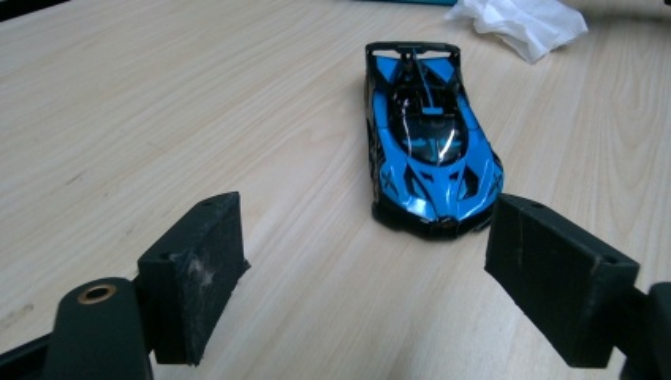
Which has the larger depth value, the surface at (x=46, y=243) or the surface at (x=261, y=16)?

The surface at (x=261, y=16).

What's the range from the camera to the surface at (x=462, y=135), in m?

0.189 m.

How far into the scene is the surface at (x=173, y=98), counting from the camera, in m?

0.255 m.

